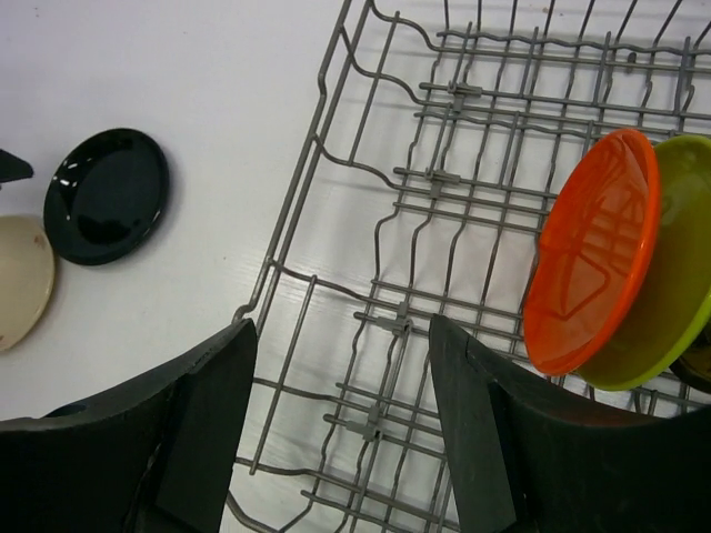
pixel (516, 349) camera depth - 326 mm
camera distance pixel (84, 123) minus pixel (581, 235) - 238 mm
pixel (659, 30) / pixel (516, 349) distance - 288 mm
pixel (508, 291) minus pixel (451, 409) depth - 224 mm
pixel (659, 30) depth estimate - 356 mm
